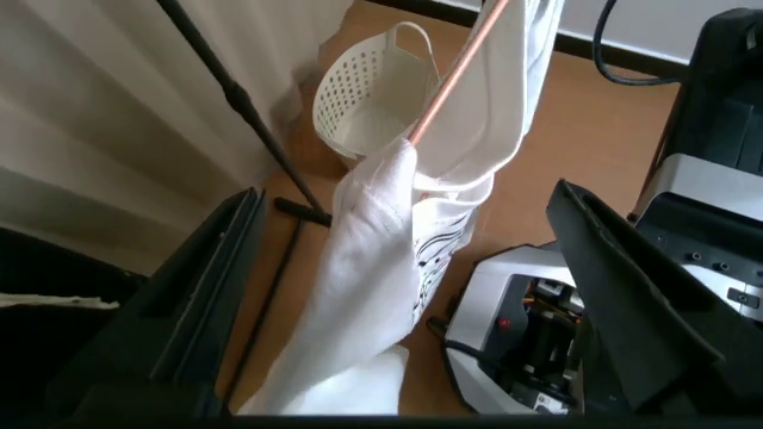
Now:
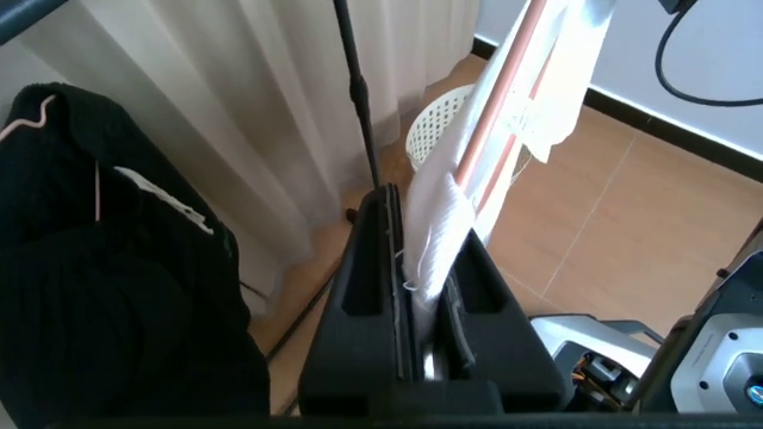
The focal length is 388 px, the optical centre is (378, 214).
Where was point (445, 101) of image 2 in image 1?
[343, 63]
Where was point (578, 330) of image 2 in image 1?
[521, 262]
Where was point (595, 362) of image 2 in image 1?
[540, 284]
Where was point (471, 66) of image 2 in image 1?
[363, 14]
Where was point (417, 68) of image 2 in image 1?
[305, 31]
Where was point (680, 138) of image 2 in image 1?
[574, 47]
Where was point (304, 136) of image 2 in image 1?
[199, 145]
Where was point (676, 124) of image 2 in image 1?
[569, 34]
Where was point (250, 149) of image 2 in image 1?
[140, 181]
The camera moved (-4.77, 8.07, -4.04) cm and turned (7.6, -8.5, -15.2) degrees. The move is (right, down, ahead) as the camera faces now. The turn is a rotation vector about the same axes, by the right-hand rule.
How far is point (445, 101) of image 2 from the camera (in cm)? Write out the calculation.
In image 1: (343, 63)
Lens distortion: small
Without the rotation = (343, 63) rotated by (-7.6, 8.5, 15.2) degrees = (433, 122)
Parallax in y = 122 - 101 = 21 px
Pixels from centre = 122 - 214 = -92 px
Depth = (focal length * move down - pixels from centre * move ahead) / parallax = (388 * 8.07 - (-92) * (-4.04)) / 21 = (3131.16 - 371.68) / 21 = 2759.48 / 21 = 131.4 cm
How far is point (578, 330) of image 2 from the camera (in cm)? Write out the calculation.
In image 1: (521, 262)
Lens distortion: small
Without the rotation = (521, 262) rotated by (-7.6, 8.5, 15.2) degrees = (569, 368)
Parallax in y = 368 - 330 = 38 px
Pixels from centre = 368 - 214 = 154 px
Depth = (focal length * move down - pixels from centre * move ahead) / parallax = (388 * 8.07 - 154 * (-4.04)) / 38 = (3131.16 - (-622.16)) / 38 = 3753.32 / 38 = 98.8 cm
